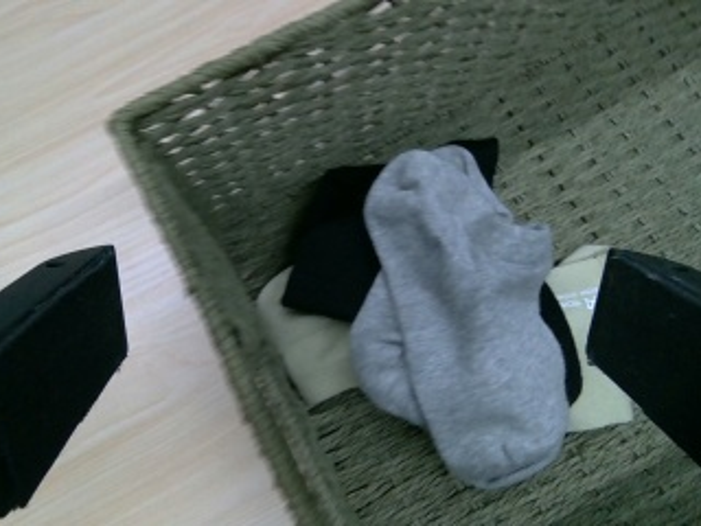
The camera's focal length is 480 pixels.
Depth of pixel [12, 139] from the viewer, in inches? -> approximately 11.4 inches
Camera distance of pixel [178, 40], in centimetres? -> approximately 30.5 centimetres
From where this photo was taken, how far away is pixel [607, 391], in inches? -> approximately 8.8 inches
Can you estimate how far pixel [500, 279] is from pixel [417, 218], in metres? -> approximately 0.046 metres
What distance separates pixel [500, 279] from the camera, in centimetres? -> approximately 21.8 centimetres
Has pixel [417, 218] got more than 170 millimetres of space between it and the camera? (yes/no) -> yes
